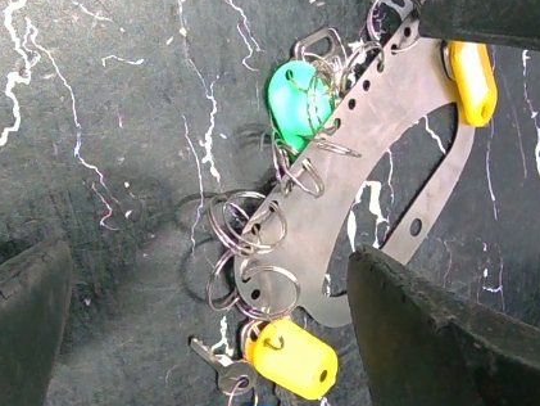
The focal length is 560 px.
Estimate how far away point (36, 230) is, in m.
0.159
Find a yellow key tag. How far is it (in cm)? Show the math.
Position in the image: (287, 353)
Opposite edges: (275, 382), (307, 332)
Size in the image = √((307 - 275)² + (382 - 332)²) = 59 px
True size ≈ 2.2 cm
Distance = focal length × true size / size in the image = 560 × 2.2 / 59 = 20.9 cm
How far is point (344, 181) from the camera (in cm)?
21.8
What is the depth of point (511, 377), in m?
0.068
